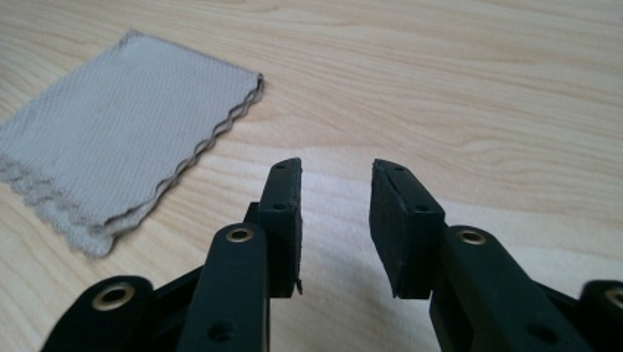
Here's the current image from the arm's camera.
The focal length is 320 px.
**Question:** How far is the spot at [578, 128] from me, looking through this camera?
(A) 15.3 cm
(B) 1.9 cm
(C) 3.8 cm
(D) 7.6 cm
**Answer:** A

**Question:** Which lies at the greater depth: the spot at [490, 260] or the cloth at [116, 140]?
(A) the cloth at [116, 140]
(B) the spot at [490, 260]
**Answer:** A

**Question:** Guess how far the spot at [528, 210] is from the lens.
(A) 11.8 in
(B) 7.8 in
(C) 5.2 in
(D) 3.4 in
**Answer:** C

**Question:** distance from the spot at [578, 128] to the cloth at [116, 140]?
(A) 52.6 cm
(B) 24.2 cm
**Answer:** B

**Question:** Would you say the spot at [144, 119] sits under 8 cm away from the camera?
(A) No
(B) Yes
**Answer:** A

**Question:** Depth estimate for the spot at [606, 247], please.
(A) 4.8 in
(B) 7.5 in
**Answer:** A

